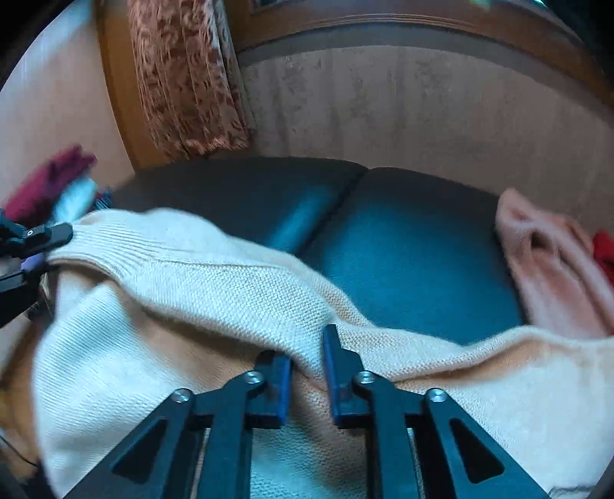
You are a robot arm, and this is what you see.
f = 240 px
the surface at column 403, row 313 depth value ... 169 mm
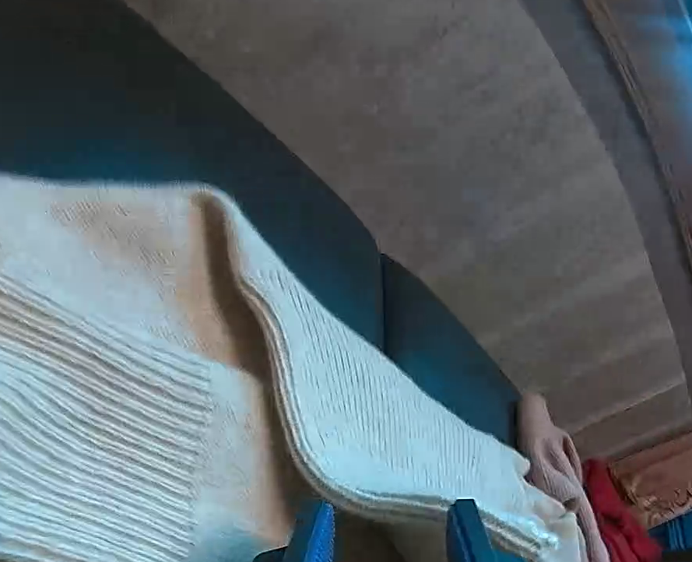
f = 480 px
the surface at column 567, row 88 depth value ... 495 mm
